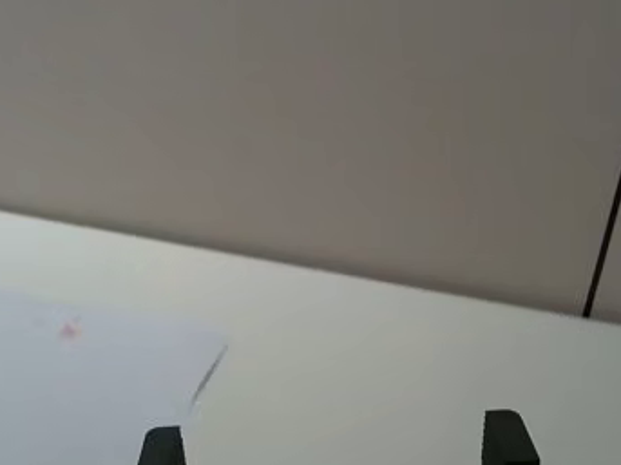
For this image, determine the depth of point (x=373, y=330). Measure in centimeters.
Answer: 44.0 centimeters
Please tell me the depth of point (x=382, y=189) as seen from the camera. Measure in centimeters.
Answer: 46.2 centimeters
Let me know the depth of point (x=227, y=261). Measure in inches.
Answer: 19.8 inches
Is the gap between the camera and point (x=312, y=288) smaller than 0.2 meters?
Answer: No
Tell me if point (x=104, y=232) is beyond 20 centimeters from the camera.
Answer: Yes
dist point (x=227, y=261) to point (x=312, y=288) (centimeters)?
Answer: 6.7 centimeters
